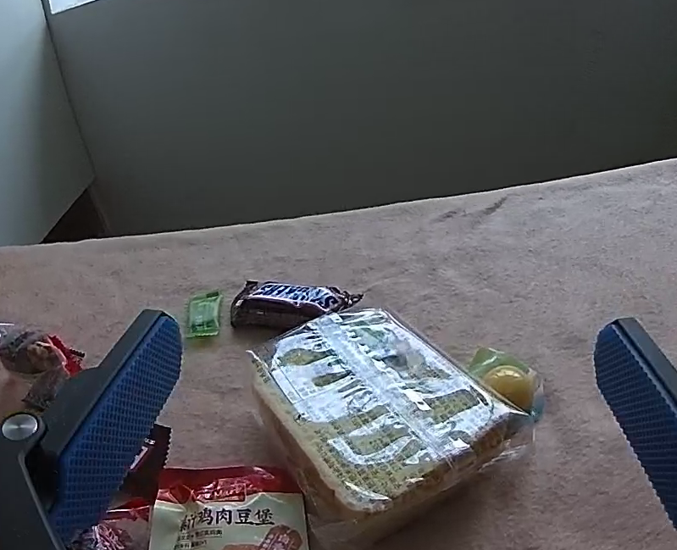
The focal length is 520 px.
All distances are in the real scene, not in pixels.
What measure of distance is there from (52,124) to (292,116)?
42.7 centimetres

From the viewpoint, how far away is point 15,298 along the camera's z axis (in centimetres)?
39.1

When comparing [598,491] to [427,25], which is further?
[427,25]

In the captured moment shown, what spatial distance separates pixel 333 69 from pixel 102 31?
15.92 inches

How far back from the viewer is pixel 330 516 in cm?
19.1

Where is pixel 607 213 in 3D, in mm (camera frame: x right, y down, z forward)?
(195, -39, 343)

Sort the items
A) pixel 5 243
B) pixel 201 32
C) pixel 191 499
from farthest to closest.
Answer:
pixel 201 32, pixel 5 243, pixel 191 499

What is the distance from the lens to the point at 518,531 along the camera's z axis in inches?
7.44

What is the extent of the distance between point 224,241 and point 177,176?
21.56 inches

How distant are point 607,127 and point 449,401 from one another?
30.33 inches

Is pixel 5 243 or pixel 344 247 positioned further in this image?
pixel 5 243

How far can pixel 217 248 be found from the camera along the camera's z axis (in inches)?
15.95

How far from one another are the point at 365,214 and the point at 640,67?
644 millimetres

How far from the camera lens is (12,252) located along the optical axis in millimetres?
455

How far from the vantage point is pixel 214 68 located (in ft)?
2.539

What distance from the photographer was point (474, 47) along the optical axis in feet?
2.382

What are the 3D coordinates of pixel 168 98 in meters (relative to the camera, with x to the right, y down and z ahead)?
(-0.293, -0.285, 0.811)

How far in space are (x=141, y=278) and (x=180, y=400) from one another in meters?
0.137

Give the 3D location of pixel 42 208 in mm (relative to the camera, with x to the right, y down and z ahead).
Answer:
(-492, -87, 762)

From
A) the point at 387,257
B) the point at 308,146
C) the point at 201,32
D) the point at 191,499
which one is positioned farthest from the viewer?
the point at 308,146

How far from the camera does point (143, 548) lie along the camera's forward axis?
0.211m

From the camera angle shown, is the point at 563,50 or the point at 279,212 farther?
the point at 279,212

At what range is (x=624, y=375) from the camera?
92 millimetres
